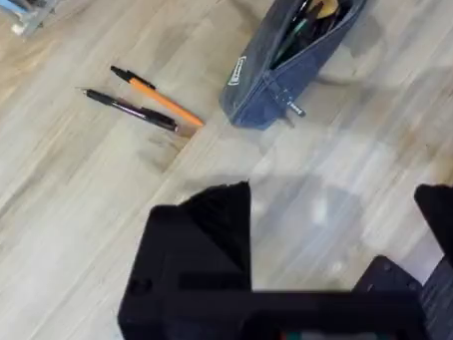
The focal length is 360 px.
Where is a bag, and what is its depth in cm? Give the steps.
Location: (283, 71)
Opposite edges: (256, 30), (322, 66)
Size in pixels = √((322 - 256)² + (66 - 30)²) = 75 px
Physical size ≈ 9.2 cm
Distance from the camera = focal length × physical size / size in pixels = 360 × 9.2 / 75 = 44.2 cm
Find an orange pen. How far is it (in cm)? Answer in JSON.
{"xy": [160, 99], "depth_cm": 48.2}
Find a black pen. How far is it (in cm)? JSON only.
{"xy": [130, 108], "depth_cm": 48.2}
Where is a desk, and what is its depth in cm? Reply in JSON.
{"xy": [354, 170], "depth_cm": 48.5}
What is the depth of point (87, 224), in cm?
46.9
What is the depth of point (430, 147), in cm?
49.0
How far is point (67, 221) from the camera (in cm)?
46.9
